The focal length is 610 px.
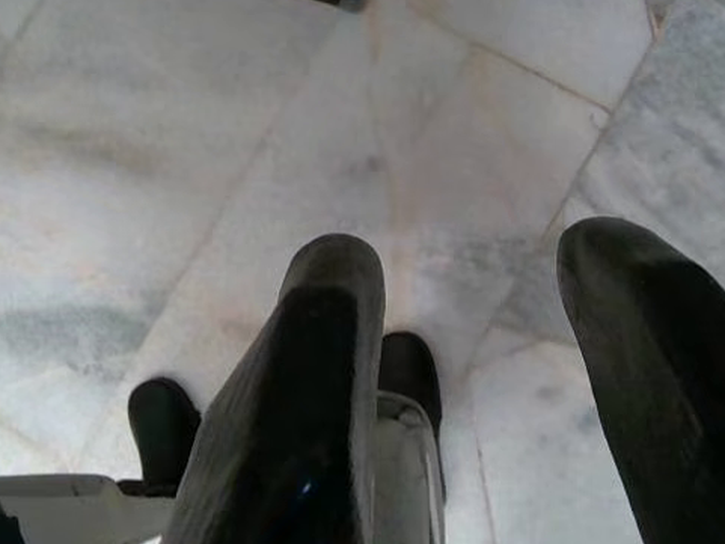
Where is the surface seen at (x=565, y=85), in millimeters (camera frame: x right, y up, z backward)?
(220, 202, -631)

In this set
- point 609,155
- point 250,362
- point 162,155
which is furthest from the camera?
point 162,155

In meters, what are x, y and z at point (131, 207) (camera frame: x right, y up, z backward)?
(-0.259, 0.074, -0.700)

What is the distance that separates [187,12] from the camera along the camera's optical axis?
2.275ft

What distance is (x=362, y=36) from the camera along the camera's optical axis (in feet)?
2.173

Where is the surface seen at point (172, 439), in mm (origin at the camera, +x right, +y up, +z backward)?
(-196, -173, -654)

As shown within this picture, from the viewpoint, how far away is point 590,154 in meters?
0.628

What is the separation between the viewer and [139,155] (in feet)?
2.297

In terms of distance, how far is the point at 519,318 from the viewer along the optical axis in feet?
2.082

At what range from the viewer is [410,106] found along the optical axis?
0.653 meters

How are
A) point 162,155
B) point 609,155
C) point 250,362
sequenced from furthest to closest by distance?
point 162,155 → point 609,155 → point 250,362

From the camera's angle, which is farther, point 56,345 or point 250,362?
point 56,345

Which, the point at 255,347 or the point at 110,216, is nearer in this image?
the point at 255,347

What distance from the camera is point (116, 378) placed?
0.699 metres

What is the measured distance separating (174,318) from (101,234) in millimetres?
129

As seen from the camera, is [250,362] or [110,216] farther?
[110,216]

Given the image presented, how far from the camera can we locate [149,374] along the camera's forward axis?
27.29 inches

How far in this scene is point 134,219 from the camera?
0.699 meters

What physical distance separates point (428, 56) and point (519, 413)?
39.6 cm

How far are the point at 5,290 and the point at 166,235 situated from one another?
20.2 centimetres

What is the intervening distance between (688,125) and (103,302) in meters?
0.670

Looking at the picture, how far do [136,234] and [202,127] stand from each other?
14.1 cm

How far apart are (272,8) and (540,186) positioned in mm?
361
